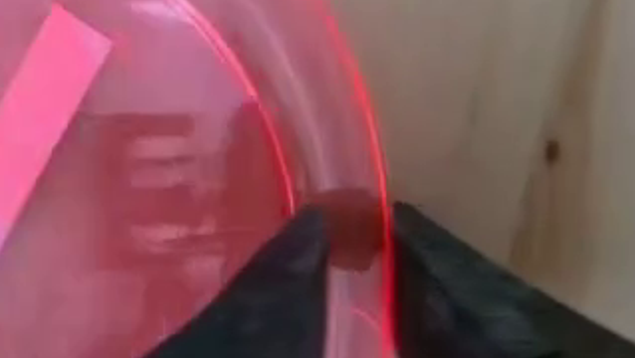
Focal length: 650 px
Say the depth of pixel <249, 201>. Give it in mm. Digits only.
110
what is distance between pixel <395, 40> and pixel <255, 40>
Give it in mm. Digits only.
22
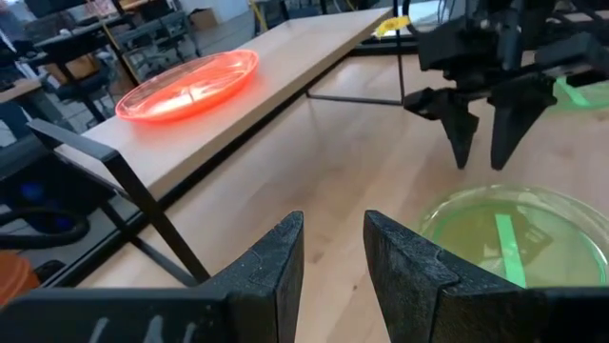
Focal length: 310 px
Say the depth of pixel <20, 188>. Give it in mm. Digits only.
1805
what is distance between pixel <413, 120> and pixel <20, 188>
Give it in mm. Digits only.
2295
